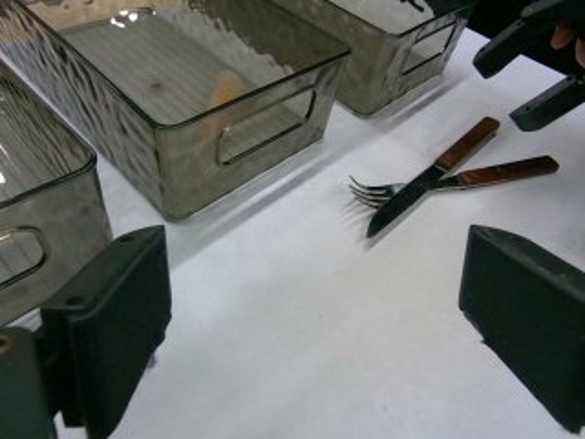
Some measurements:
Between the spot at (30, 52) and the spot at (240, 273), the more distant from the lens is the spot at (30, 52).
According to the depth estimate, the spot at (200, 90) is 33.5 centimetres from the camera.
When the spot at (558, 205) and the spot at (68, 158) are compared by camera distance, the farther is the spot at (558, 205).
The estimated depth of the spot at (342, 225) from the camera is 26.9 centimetres.
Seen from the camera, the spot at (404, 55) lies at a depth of 32.4 centimetres.
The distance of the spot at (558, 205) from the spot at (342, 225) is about 18.6 centimetres.
